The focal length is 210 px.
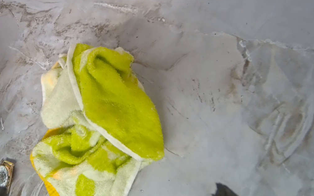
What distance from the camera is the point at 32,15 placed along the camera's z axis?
298 mm

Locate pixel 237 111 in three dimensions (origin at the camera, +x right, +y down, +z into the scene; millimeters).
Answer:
(83, 11, 252)

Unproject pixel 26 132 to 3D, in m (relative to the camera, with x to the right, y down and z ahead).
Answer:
(-0.189, 0.048, 0.273)

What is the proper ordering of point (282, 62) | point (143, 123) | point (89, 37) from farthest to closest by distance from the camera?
point (89, 37) → point (282, 62) → point (143, 123)

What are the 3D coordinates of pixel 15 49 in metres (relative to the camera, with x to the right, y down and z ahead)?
(-0.230, -0.073, 0.293)

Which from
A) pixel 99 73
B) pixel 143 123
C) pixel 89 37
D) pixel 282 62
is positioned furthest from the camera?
pixel 89 37

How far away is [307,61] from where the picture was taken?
0.252 meters

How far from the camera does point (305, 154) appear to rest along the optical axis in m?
0.241

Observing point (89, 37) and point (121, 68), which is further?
point (89, 37)

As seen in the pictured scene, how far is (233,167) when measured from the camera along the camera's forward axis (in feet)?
0.803

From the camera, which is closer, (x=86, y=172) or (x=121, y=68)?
(x=121, y=68)

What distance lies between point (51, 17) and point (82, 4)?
0.055m

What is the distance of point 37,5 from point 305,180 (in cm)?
39.7

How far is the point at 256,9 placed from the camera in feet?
0.867

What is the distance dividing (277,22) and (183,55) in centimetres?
10.5

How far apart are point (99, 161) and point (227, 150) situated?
13.7 centimetres

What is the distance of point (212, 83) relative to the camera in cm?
25.8

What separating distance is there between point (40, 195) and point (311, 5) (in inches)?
15.04

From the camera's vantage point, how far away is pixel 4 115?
11.03 inches

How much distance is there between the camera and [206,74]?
0.260 meters

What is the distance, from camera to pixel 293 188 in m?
0.238

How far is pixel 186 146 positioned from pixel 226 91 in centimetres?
7.2

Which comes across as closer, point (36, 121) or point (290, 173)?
point (290, 173)
